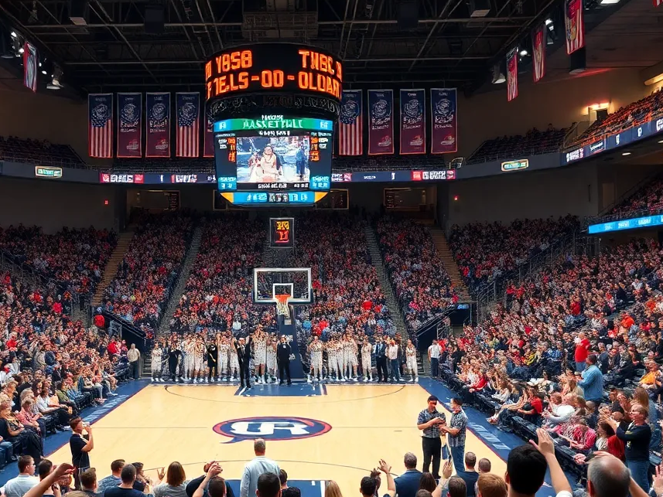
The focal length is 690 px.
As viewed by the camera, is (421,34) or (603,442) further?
(421,34)

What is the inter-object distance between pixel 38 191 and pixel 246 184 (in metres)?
18.1

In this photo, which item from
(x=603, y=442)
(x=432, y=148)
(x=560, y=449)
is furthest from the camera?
(x=432, y=148)

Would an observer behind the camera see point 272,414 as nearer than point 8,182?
Yes

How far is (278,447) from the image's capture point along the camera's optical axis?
15.3 m

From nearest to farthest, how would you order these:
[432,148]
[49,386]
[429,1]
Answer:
[49,386] < [429,1] < [432,148]

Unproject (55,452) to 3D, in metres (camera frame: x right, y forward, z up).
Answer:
(-5.95, 14.41, -4.40)

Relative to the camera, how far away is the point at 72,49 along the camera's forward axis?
31.2 m

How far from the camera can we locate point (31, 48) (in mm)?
25423

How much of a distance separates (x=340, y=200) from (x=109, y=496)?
3479 cm

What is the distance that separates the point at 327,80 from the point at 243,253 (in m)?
15.7

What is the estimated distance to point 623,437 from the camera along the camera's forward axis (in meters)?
9.39

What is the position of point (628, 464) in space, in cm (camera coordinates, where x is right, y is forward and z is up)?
(403, 968, -296)

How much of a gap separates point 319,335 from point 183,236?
1262cm

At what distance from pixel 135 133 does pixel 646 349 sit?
74.4ft

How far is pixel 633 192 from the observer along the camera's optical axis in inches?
1272

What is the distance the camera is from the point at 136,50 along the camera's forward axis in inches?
1241

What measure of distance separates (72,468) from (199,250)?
31.6 meters

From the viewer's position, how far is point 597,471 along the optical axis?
341 centimetres

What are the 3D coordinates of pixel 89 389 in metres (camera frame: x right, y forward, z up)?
(-7.10, 19.76, -4.15)

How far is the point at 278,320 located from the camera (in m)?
27.7

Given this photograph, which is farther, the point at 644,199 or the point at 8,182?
the point at 8,182

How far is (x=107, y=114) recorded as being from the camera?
1213 inches
